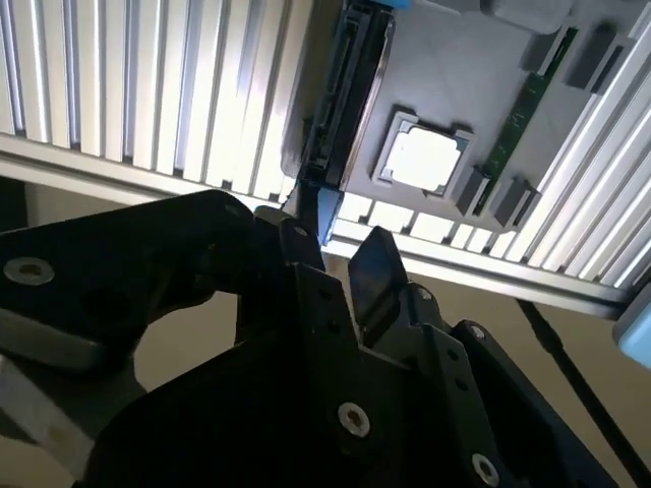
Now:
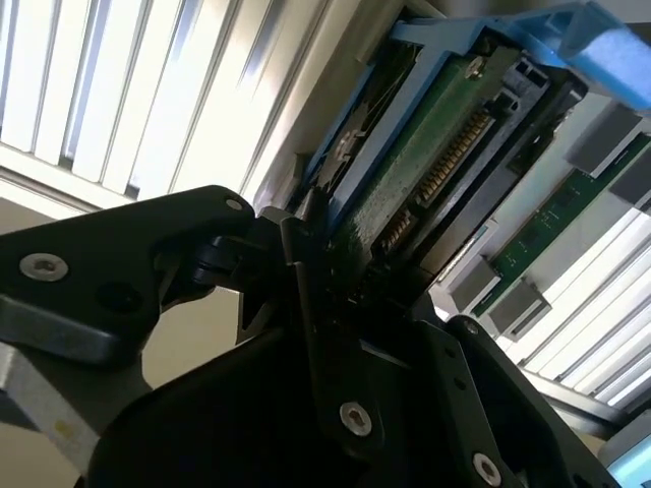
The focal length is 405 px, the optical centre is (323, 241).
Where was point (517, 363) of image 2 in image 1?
[520, 261]
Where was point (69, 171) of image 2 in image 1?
[131, 166]
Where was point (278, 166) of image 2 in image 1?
[282, 128]
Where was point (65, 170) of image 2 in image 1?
[128, 166]
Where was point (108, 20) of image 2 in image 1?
[139, 45]
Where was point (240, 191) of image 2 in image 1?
[258, 155]
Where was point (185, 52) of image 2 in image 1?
[197, 55]
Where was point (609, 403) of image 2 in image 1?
[615, 285]
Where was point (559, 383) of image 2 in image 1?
[563, 273]
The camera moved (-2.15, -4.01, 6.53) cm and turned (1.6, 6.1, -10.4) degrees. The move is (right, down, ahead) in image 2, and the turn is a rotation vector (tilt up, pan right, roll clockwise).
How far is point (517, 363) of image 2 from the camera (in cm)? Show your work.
Match in image 1: (520, 261)
Lens distortion: small
Without the rotation = (520, 261) rotated by (-1.6, -6.1, 10.4) degrees = (462, 301)
Parallax in y = 301 - 363 = -62 px
Pixels from centre = 301 - 241 = 60 px
Depth = (focal length * move down - pixels from centre * move ahead) / parallax = (405 * (-4.01) - 60 * 6.53) / (-62) = (-1624.05 - 391.8) / (-62) = -2015.85 / (-62) = 32.5 cm
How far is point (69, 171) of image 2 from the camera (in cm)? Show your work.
Match in image 1: (131, 166)
Lens distortion: small
Without the rotation = (131, 166) rotated by (-1.6, -6.1, 10.4) degrees = (94, 135)
Parallax in y = 135 - 171 = -36 px
Pixels from centre = 135 - 241 = -106 px
Depth = (focal length * move down - pixels from centre * move ahead) / parallax = (405 * (-4.01) - (-106) * 6.53) / (-36) = (-1624.05 - (-692.18)) / (-36) = -931.87 / (-36) = 25.9 cm
